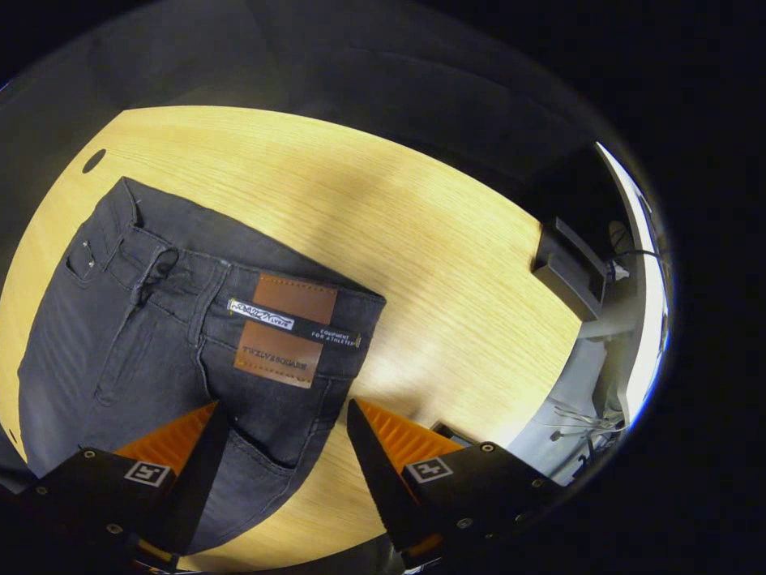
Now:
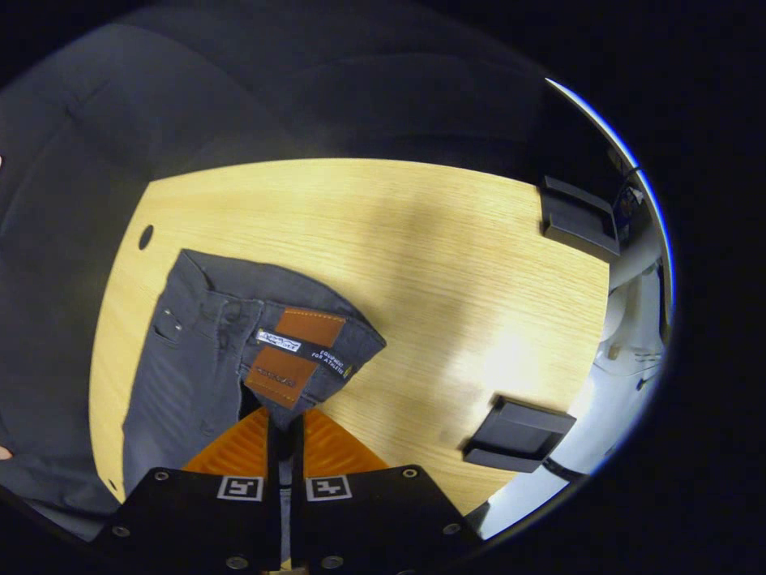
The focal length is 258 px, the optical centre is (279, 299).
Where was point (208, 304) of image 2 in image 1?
[130, 242]
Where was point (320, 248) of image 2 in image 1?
[282, 208]
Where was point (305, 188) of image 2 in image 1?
[289, 142]
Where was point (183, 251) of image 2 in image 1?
[123, 179]
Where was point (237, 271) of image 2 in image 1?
[174, 213]
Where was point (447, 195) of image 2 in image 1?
[447, 197]
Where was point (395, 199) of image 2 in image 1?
[389, 181]
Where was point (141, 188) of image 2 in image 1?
[113, 114]
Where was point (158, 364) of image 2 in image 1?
[59, 308]
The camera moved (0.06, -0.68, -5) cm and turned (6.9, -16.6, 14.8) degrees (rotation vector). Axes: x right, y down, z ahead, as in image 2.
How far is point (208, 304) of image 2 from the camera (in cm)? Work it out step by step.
In image 1: (130, 242)
Lens distortion: too large to triangulate
Estimated depth ~ 29.3 cm
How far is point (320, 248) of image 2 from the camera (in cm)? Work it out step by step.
In image 1: (282, 208)
Lens distortion: too large to triangulate
Estimated depth ~ 24.3 cm
